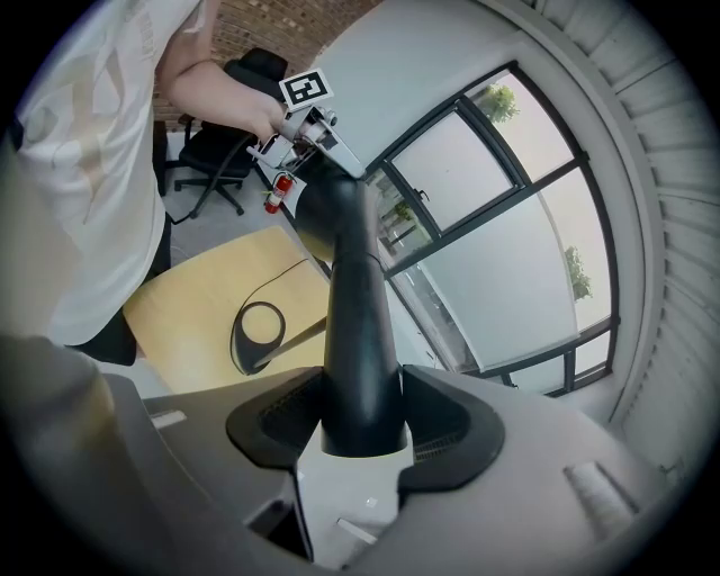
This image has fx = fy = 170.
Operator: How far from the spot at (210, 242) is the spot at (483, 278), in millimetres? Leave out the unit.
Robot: 2363
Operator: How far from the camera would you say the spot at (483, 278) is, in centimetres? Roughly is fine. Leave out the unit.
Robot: 138
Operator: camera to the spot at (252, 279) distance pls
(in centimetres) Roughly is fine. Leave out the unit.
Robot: 49
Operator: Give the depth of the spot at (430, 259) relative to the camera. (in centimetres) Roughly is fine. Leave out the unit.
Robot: 154
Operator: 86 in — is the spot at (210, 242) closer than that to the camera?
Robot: Yep.
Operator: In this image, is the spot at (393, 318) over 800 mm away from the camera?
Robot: Yep.
